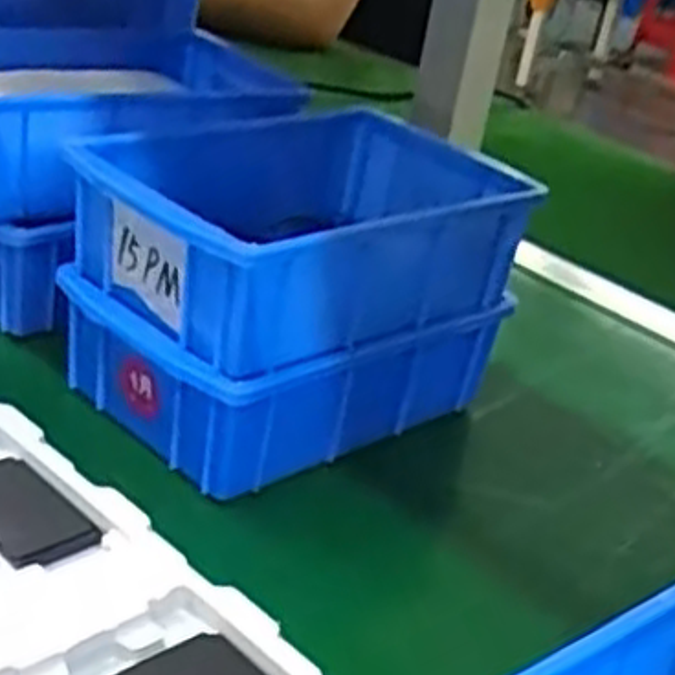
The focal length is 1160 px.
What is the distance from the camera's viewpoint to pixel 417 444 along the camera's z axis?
597 mm

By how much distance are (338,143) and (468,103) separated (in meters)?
0.222

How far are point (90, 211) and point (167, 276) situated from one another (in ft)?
0.184

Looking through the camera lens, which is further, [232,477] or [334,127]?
[334,127]

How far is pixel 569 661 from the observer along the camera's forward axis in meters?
0.363

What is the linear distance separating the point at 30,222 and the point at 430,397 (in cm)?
22.0

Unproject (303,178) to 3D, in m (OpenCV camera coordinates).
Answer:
(-0.019, -0.089, 0.661)

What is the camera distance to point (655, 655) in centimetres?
40.8

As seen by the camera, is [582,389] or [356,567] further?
[582,389]

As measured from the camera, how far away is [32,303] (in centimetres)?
60.5

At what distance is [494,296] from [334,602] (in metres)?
0.175

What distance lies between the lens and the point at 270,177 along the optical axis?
648mm

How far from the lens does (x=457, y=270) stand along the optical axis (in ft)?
1.825

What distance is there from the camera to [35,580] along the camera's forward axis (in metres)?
0.426

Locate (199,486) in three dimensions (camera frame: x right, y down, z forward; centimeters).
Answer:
(-6.2, 6.7, 51.5)

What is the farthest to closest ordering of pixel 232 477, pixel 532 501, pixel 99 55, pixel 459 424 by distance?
pixel 99 55
pixel 459 424
pixel 532 501
pixel 232 477

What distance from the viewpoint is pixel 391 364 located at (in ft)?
1.808

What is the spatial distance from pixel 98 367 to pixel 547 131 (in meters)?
0.645

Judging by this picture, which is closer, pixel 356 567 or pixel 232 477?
pixel 232 477

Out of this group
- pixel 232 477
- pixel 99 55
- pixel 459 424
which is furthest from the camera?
pixel 99 55

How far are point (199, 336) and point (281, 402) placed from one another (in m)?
0.045

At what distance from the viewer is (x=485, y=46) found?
82.2 centimetres

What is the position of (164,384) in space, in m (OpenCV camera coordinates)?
(-0.077, 0.021, 0.513)
